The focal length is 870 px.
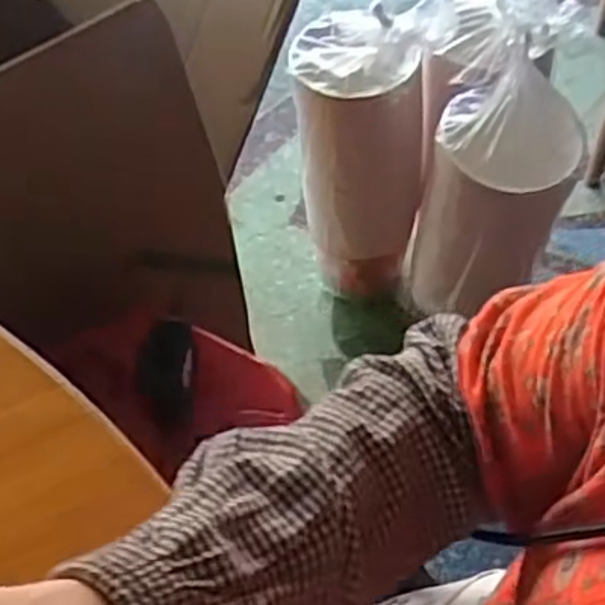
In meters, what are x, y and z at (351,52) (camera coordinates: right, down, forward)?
(0.057, -0.289, 1.038)

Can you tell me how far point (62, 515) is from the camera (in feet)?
1.487

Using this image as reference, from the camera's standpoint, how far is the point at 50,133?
82.8 centimetres

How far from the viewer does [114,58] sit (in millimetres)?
800

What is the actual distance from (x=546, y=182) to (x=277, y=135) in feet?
2.408

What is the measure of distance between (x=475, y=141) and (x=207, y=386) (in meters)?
0.426

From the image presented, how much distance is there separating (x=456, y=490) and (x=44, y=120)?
1.917ft

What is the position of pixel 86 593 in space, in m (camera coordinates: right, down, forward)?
(-0.068, 0.092, 0.269)

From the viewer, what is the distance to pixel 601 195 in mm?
1498

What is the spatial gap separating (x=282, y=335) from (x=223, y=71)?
21.38 inches

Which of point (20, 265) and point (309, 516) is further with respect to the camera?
point (20, 265)

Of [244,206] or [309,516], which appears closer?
[309,516]

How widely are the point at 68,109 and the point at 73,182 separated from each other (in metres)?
0.082

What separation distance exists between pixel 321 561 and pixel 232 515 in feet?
0.139

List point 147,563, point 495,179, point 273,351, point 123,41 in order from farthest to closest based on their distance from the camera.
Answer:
point 273,351 > point 495,179 > point 123,41 > point 147,563

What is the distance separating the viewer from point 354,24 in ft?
3.521

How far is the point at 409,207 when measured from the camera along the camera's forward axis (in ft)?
4.232

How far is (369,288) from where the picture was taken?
4.460 feet

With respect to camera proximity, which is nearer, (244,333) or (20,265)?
(20,265)

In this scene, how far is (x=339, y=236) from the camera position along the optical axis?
50.22 inches

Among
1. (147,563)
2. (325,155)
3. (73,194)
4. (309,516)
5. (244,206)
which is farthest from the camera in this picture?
(244,206)

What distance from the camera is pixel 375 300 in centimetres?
143.5

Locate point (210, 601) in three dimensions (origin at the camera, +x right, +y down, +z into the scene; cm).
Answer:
(-3.1, 10.2, 28.9)
